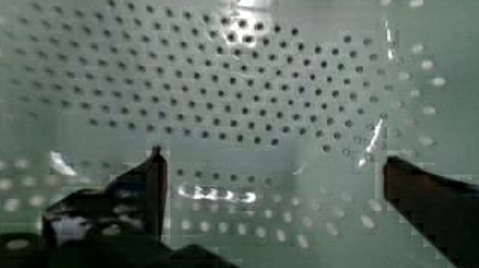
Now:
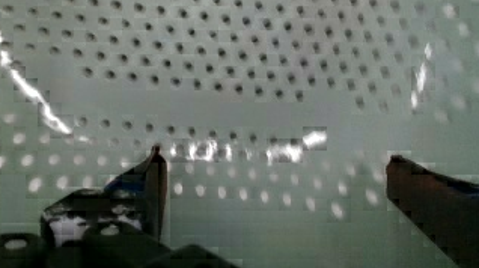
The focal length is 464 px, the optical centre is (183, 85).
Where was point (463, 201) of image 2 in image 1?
on the gripper
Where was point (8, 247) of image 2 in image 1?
on the gripper
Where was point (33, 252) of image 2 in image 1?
on the gripper
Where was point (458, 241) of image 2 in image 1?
on the gripper
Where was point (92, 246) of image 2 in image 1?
on the gripper
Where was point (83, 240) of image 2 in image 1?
on the gripper
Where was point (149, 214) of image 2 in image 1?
on the gripper
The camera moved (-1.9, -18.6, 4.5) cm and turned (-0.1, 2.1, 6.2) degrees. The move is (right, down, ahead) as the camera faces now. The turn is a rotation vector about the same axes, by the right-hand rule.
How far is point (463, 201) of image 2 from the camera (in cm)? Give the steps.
Same point in image 1: it moves with the camera, so can't triangulate
Estimated depth ≈ 12.7 cm
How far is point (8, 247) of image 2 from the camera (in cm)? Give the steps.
Same point in image 1: it moves with the camera, so can't triangulate
Estimated depth ≈ 9.5 cm
